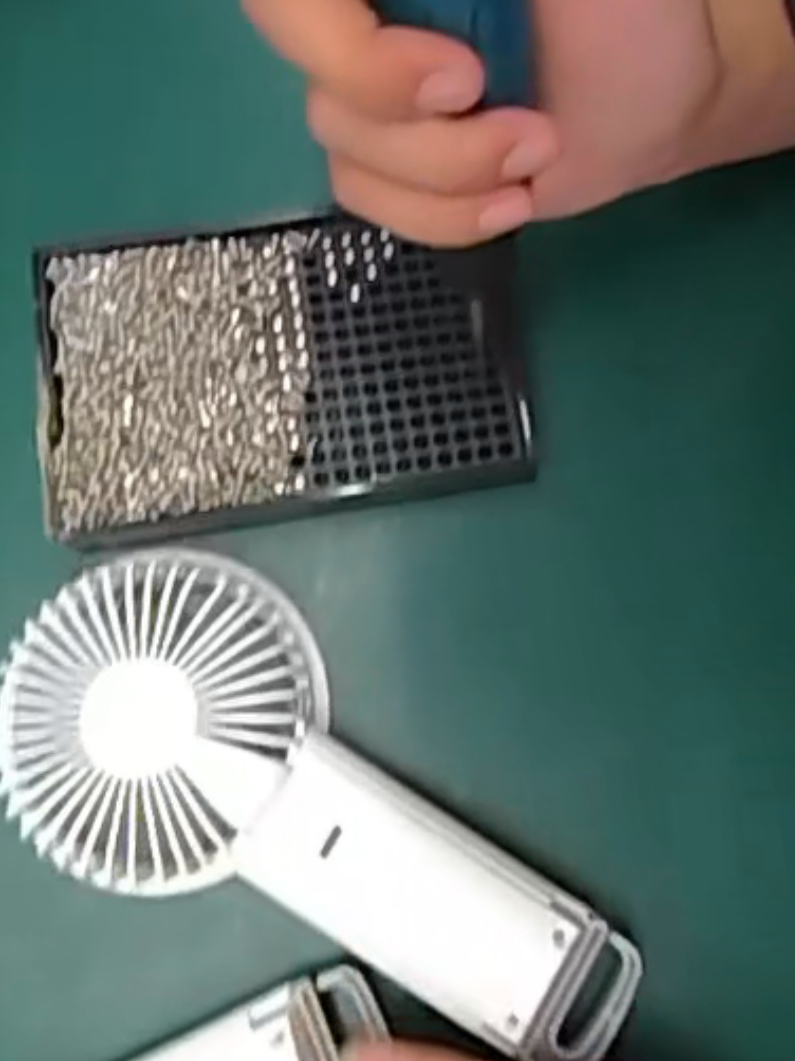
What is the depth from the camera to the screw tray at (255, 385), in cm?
34.7
